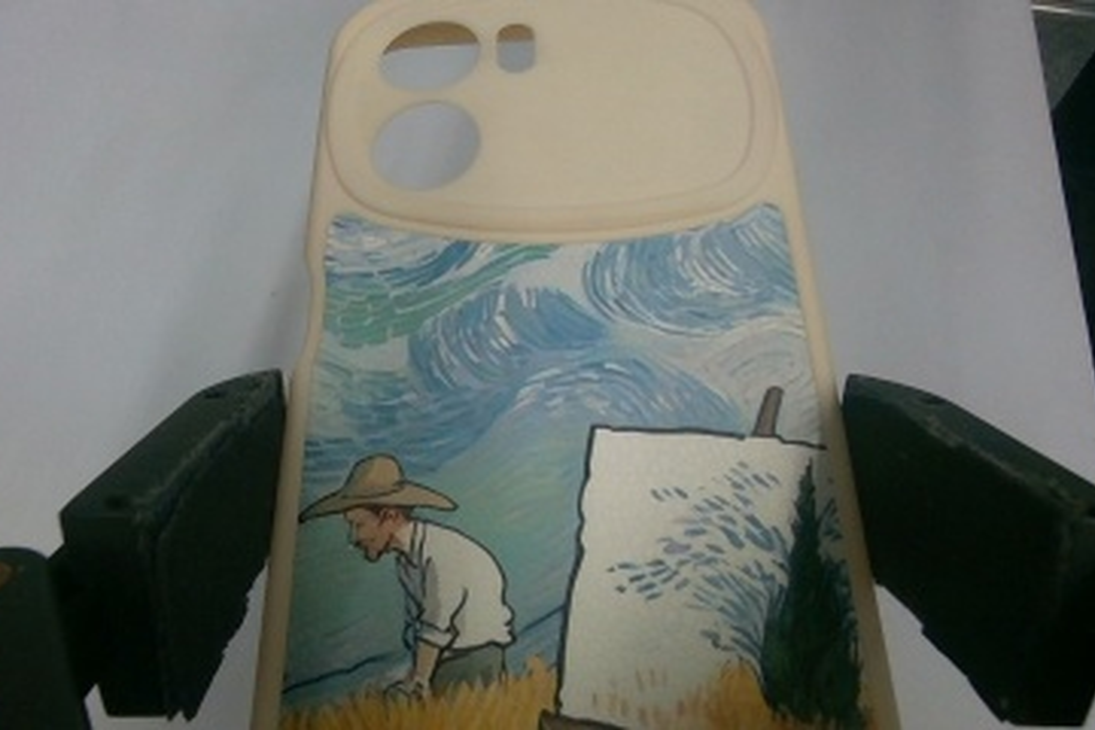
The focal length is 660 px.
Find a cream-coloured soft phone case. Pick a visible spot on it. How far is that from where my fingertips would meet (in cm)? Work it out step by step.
Where the fingertips would meet: pixel (558, 409), depth ≈ 11.4 cm
Cream-coloured soft phone case: pixel (567, 448), depth ≈ 8.3 cm
Forward = object depth - fingertip depth = 8.3 - 11.4 = -3.1 cm
Right of the fingertips ≈ -0.1 cm
Down from the fingertips ≈ 0.3 cm
Straight-line distance = √(forward² + right² + down²) = √((-3.1)² + (-0.1)² + 0.3²) = 3.1 cm
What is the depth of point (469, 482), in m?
0.081
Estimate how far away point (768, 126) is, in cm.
10.1
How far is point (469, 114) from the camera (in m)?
0.103
